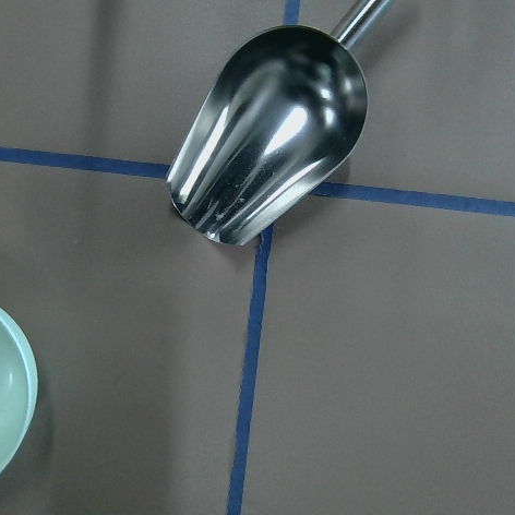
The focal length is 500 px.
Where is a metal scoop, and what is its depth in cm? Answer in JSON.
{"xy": [282, 116], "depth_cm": 33.1}
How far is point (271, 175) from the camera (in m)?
0.335
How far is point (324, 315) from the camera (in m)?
0.355
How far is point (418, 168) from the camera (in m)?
0.353
